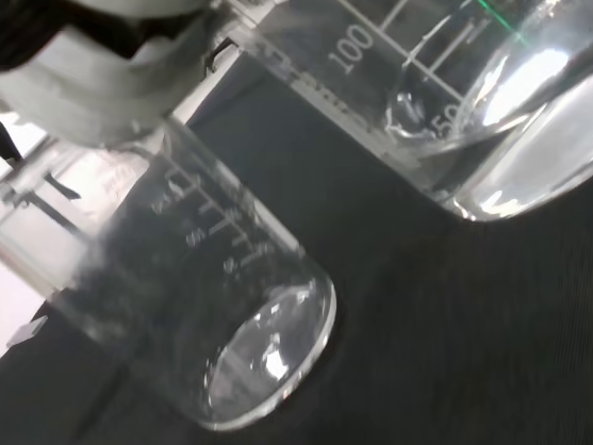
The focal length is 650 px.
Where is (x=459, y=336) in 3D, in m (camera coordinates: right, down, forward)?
(0.040, 0.028, 0.161)

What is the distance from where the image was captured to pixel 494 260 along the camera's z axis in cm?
17.3

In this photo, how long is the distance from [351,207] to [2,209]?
0.429 ft

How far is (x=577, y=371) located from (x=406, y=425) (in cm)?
4.0

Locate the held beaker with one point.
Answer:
(453, 81)

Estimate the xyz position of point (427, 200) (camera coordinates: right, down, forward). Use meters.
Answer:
(0.044, -0.007, 0.218)

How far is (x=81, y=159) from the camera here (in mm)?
166

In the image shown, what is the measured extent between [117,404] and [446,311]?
0.517 ft

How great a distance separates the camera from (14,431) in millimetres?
327

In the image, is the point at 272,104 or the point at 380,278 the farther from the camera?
the point at 272,104

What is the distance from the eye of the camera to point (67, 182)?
16.7 centimetres

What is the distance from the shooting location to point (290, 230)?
0.277 m

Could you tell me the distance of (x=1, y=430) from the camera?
1.123 feet

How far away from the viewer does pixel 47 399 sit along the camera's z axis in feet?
1.083

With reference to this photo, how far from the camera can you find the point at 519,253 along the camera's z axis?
169 mm

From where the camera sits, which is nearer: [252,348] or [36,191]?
[36,191]

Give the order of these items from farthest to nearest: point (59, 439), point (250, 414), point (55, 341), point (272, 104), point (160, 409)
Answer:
point (272, 104) > point (55, 341) > point (59, 439) > point (160, 409) > point (250, 414)

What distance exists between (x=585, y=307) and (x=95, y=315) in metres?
0.127
